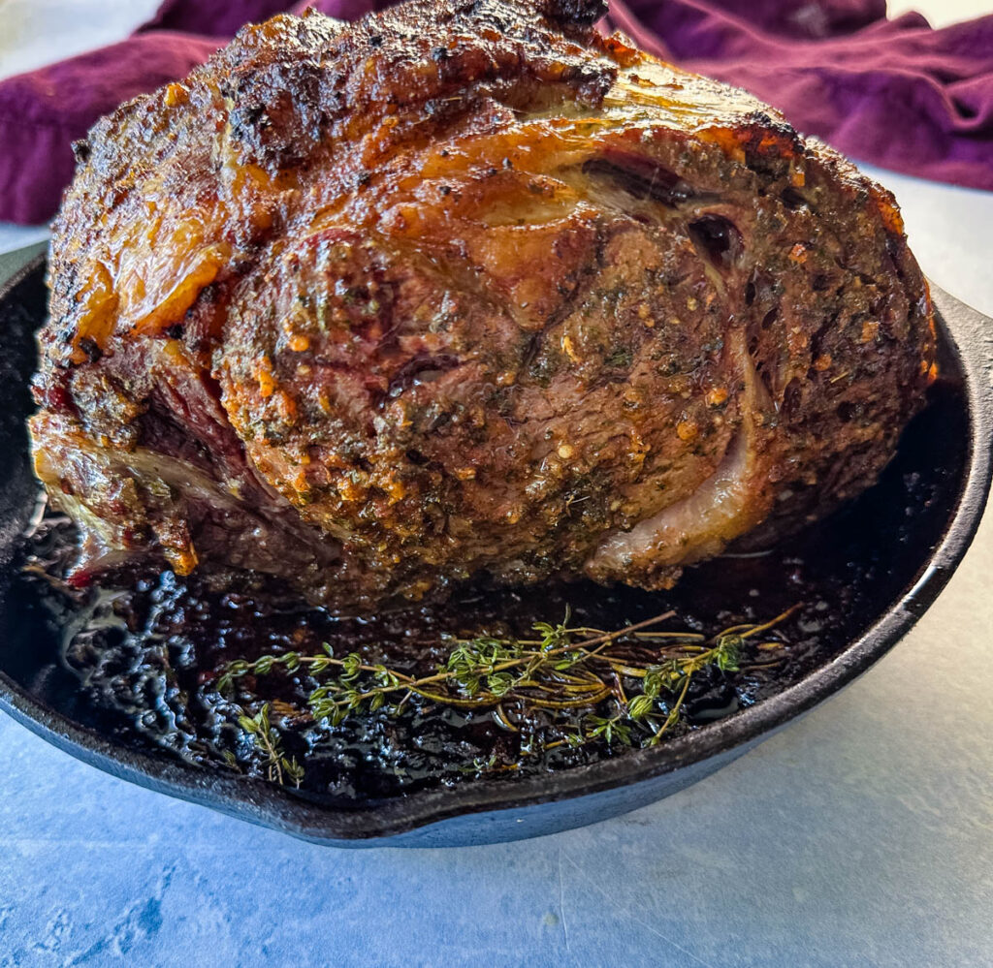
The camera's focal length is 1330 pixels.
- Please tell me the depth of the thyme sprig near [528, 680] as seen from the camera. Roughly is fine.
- That's 33 centimeters.
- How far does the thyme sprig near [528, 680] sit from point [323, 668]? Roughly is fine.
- Around 5 centimeters, point to point.
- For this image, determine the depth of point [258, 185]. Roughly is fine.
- Close to 32 centimeters.
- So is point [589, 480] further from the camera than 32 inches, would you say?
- No.
